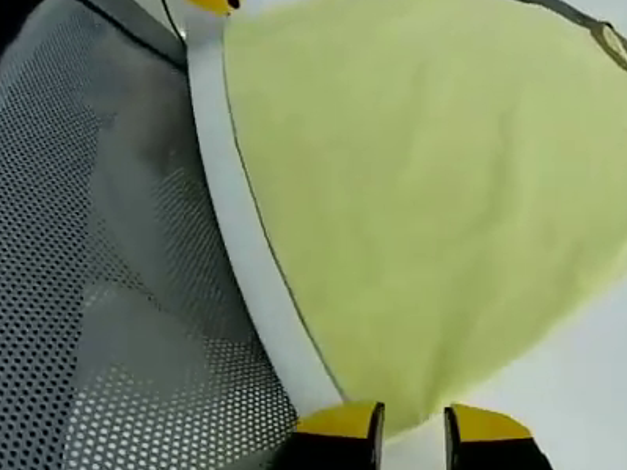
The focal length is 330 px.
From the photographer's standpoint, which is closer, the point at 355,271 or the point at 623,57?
the point at 355,271

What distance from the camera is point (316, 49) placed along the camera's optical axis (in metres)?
0.249

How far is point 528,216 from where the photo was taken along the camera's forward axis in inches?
6.34

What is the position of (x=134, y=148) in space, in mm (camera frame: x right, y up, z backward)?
(-136, 63, -214)

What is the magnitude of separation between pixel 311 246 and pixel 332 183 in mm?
40

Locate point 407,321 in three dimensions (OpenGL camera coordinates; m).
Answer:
(0.045, -0.042, -0.152)

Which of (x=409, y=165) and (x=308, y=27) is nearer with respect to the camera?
(x=409, y=165)

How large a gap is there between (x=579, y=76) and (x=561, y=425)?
285 mm

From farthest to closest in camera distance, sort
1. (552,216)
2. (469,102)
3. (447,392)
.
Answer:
(469,102) → (552,216) → (447,392)

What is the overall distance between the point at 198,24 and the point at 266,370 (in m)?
0.369

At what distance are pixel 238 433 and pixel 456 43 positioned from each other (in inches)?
12.56

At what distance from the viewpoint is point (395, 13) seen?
0.260 metres

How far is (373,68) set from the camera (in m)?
0.229

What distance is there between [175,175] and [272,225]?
94 millimetres

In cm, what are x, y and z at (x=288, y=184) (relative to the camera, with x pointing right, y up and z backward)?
(-1.6, 3.0, -19.7)

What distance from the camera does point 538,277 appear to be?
0.480 ft

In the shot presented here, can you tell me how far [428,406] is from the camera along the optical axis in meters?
0.134

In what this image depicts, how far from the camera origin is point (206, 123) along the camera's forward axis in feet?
0.773

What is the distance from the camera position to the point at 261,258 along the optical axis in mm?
182

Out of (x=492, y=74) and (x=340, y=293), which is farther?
(x=492, y=74)

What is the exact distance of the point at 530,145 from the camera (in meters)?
0.180

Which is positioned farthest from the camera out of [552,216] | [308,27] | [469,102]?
[308,27]

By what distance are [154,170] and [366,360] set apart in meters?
0.188
